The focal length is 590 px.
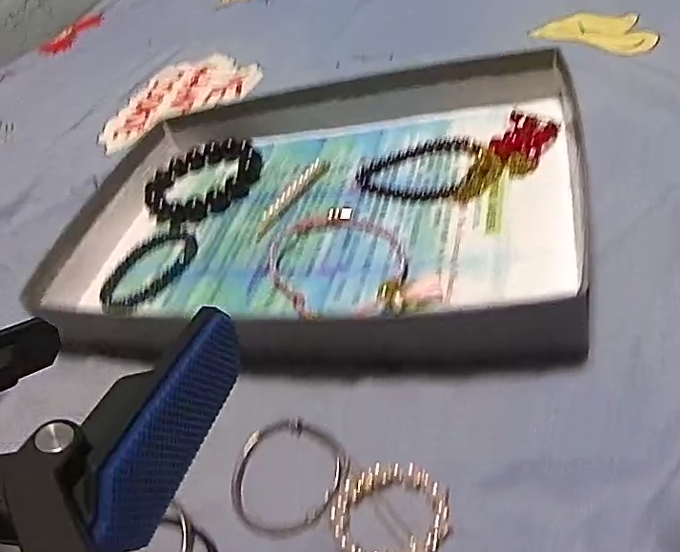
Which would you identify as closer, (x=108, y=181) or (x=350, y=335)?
(x=350, y=335)

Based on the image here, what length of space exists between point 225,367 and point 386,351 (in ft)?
0.38

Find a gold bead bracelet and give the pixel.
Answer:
(394, 519)

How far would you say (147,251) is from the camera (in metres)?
0.35

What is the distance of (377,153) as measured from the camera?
34.7 cm

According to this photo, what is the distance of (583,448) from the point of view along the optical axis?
0.18m

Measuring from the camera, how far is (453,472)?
190 mm

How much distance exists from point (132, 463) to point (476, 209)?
0.760 feet

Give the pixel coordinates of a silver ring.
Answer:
(290,481)

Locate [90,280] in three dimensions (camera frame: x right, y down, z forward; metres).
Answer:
(-0.159, 0.009, 0.349)

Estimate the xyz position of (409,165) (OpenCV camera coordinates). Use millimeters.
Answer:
(39, -63, 328)

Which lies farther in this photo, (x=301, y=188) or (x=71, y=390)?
(x=301, y=188)

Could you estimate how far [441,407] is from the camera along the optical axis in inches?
8.30

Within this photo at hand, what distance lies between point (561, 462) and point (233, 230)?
0.741ft

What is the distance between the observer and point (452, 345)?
21.3 cm

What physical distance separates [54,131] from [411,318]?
482 mm

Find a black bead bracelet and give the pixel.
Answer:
(204, 176)

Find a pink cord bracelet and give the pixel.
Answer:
(337, 266)

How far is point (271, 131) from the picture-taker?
1.299ft

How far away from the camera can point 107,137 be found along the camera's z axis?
0.49 m

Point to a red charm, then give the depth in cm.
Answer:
(529, 139), 30.3 cm

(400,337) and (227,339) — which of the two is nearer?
(227,339)

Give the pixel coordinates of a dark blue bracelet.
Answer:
[151,271]
